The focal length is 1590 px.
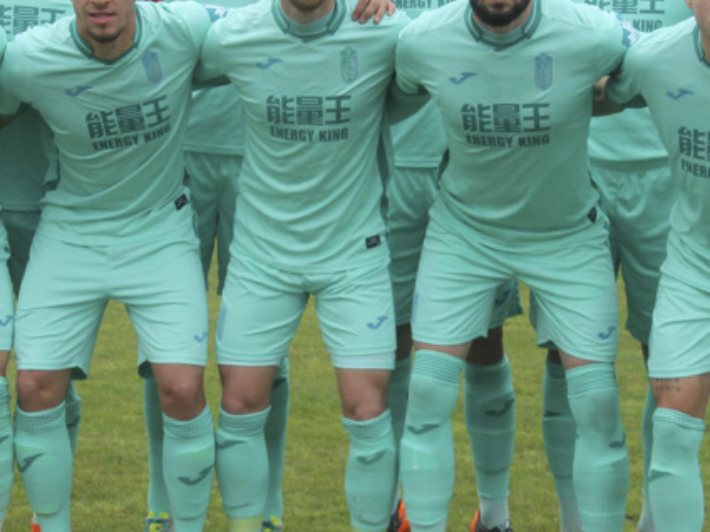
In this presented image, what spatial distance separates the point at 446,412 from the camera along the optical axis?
191 inches

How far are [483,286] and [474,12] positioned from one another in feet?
2.76

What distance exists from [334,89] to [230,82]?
0.53m

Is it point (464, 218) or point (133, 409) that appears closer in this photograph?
point (464, 218)

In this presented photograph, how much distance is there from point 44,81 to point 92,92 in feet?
0.53

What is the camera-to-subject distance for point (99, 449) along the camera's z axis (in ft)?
21.7

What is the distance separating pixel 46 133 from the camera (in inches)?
205

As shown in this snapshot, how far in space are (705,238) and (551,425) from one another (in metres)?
1.05

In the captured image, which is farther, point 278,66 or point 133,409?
point 133,409

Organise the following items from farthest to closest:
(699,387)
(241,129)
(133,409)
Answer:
(133,409) → (241,129) → (699,387)

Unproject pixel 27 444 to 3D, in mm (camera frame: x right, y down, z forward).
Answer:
(-1014, 551, 4940)

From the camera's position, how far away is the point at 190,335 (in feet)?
16.3

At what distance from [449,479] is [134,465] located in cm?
194

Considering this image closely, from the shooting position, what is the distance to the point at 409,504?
4.91 meters

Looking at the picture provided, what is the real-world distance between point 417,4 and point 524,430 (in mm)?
2352

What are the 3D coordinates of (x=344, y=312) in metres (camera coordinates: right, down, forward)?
(-0.03, 0.14, 4.91)

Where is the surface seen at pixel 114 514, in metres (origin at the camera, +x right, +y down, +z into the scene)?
(-0.88, 0.90, 5.82)

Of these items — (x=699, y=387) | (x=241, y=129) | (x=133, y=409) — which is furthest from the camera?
(x=133, y=409)

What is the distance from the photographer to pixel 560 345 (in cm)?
487

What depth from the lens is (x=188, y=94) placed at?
5080mm

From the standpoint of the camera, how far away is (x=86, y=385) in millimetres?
7710

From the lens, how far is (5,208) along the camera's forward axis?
17.6ft
